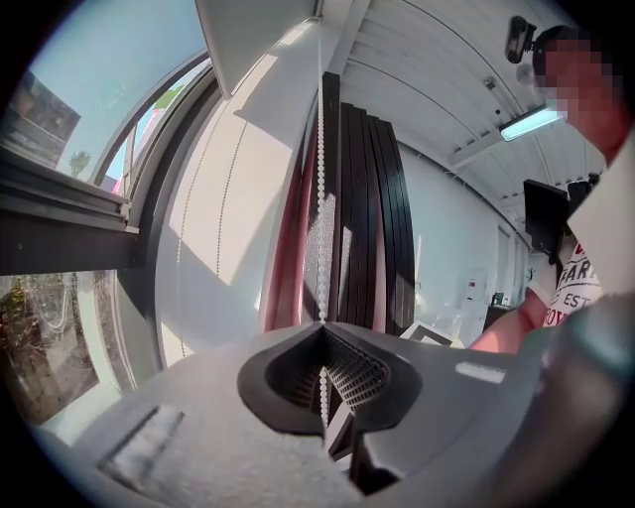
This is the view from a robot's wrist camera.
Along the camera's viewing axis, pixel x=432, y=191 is 159.6 centimetres out.
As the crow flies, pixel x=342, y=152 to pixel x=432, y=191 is 185.0 centimetres.
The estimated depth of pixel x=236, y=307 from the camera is 25.4 centimetres.
